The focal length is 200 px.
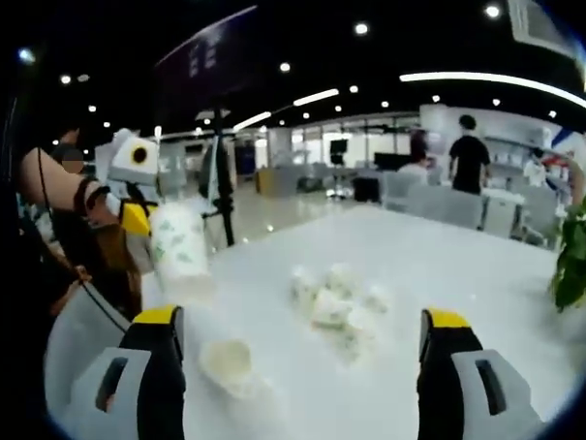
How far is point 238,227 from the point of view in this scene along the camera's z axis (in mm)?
3554

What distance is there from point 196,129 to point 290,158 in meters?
2.833

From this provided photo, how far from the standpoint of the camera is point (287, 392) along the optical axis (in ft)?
0.685

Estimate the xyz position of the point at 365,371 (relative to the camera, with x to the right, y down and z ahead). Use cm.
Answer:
(10.6, 22.7, 23.0)

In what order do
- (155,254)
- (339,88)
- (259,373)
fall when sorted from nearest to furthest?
(155,254) → (259,373) → (339,88)

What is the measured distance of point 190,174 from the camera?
16.501 feet

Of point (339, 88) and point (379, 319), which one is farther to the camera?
point (339, 88)

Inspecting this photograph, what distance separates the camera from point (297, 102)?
452.9 cm

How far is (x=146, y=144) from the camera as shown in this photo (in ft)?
0.713

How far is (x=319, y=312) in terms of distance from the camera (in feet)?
1.073

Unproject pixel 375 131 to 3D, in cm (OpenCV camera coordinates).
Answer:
(218.5, -238.8, 482.6)

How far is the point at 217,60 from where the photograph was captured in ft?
1.612

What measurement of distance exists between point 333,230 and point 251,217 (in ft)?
11.002

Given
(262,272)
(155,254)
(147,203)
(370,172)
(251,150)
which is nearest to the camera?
(155,254)

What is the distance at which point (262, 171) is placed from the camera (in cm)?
520.4

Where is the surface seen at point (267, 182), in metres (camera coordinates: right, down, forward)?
(-0.661, -0.976, 5.297)

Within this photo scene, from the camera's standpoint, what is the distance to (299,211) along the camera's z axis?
4263 millimetres

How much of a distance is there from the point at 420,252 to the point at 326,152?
17.120 ft

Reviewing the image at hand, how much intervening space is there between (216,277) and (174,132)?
5789 millimetres

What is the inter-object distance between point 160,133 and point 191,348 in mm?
6100

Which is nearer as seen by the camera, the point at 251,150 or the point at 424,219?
the point at 424,219

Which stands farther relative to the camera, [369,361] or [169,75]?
[169,75]

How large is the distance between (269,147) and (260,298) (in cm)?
542.0
